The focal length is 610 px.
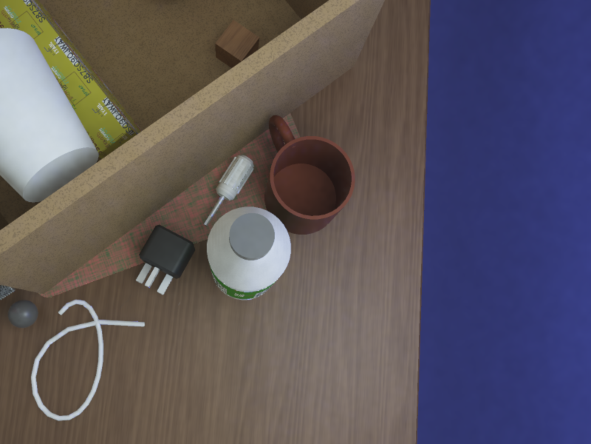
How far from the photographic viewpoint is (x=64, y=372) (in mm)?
560

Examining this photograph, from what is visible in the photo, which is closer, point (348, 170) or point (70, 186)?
point (70, 186)

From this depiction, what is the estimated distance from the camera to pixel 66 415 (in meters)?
0.55

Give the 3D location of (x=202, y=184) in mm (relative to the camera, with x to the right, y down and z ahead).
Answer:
(-92, -37, 603)

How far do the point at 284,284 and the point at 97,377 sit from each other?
0.19m

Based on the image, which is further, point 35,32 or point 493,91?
point 493,91

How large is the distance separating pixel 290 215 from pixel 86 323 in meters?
0.22

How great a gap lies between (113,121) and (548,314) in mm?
505

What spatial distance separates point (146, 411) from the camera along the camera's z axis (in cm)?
56.2

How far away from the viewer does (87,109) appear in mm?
508

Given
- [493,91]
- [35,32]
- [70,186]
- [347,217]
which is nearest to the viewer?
[70,186]

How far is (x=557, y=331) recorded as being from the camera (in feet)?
2.19

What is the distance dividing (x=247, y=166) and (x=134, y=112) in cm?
12.6

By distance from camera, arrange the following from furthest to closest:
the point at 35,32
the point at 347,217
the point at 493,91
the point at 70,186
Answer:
1. the point at 493,91
2. the point at 347,217
3. the point at 35,32
4. the point at 70,186

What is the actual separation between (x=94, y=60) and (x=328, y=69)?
233 mm

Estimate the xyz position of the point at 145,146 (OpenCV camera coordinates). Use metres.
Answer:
(-0.105, -0.053, 0.430)

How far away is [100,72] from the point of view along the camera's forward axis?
1.997 feet

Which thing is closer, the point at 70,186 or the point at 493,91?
the point at 70,186

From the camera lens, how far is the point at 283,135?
54.6 cm

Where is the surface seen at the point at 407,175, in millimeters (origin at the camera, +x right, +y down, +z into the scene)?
(115, -48, 630)

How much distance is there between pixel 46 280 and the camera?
53.7 cm

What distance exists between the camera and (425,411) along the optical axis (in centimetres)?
107.6

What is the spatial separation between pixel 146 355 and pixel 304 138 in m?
0.25
